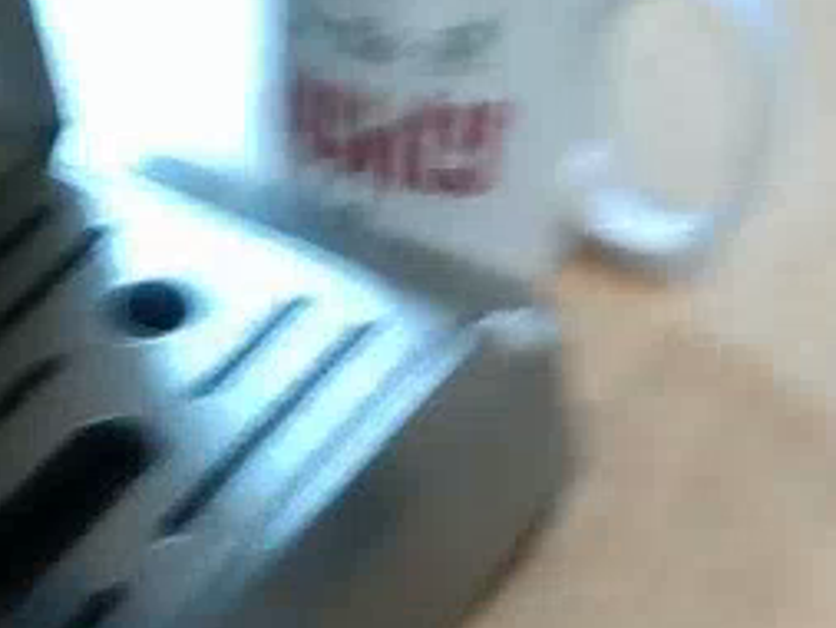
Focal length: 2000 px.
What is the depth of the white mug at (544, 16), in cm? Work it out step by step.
Real span: about 10.4 cm
Opposite edges: (282, 16), (774, 16)
Apparent span = 774 - 282 = 492 px
Depth = focal length * real span / apparent span = 2000 * 10.4 / 492 = 42.3 cm
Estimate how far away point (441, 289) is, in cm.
39.4
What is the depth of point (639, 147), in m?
0.518
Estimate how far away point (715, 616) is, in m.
0.403
